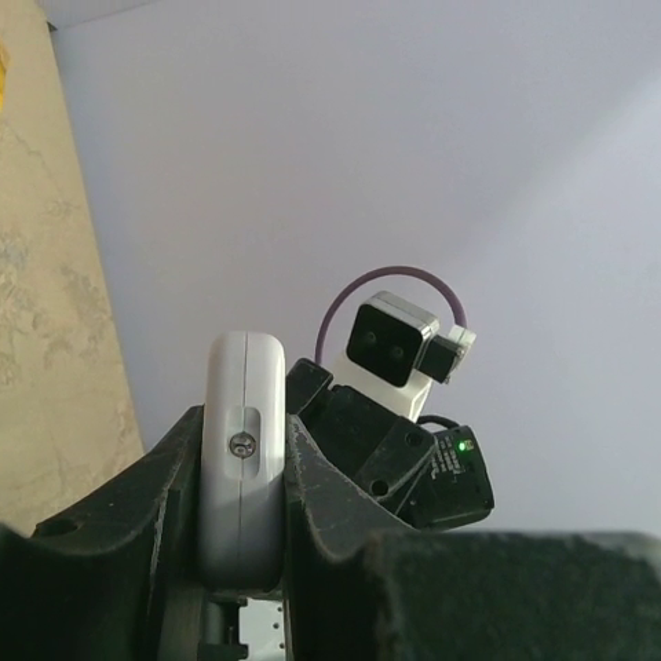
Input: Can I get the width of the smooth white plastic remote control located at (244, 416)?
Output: 1.6cm
